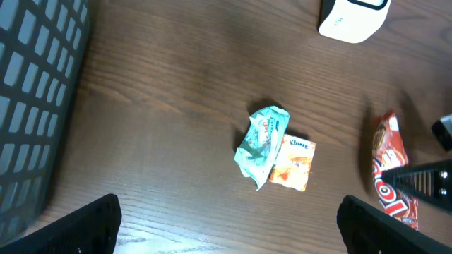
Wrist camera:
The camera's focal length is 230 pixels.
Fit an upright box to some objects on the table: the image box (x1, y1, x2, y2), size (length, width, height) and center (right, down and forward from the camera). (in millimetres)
light blue candy wrapper: [234, 106, 290, 190]; [112, 54, 44]; [46, 23, 333] mm

